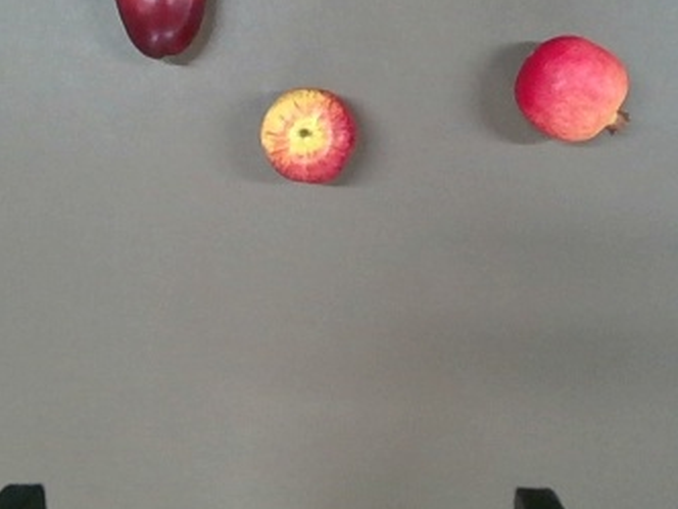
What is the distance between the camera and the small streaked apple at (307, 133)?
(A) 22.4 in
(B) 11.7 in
A
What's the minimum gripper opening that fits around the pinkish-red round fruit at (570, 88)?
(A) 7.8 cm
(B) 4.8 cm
A
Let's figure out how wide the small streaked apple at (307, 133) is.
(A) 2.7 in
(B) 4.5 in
A
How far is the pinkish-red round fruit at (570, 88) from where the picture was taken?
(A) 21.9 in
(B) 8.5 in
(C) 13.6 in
A
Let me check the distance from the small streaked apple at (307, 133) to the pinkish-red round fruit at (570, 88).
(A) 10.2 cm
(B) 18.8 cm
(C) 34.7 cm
B
